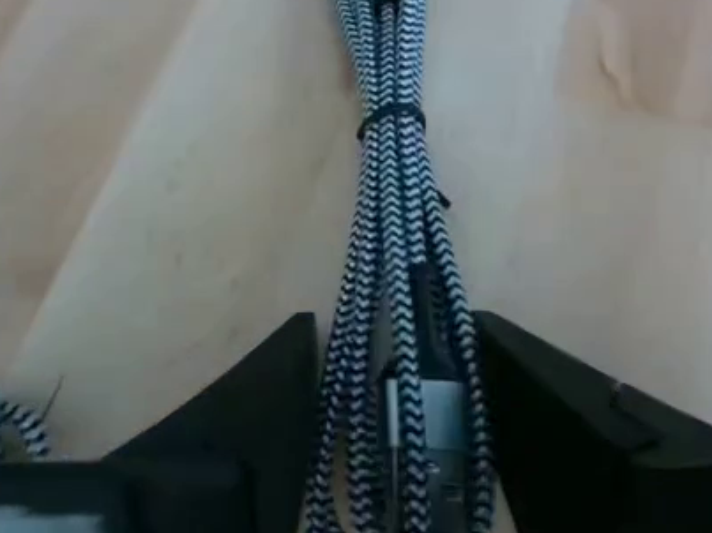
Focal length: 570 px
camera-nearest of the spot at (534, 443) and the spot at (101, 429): spot at (534, 443)
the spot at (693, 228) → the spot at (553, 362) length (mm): 46
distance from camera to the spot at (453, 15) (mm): 123
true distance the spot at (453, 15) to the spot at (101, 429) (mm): 108
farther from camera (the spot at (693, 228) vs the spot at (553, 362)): spot at (693, 228)
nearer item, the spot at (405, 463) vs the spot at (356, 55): spot at (405, 463)
